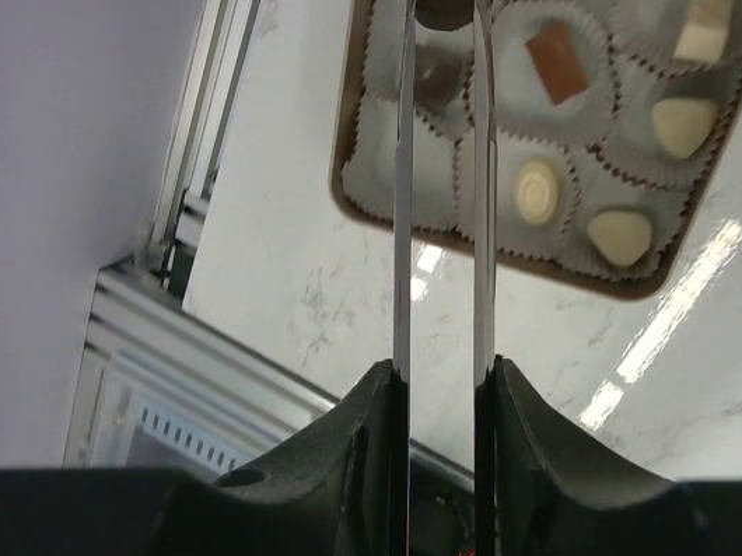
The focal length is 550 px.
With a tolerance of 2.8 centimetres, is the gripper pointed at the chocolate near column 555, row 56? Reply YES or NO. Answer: NO
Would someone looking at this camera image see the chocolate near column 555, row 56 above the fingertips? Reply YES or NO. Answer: YES
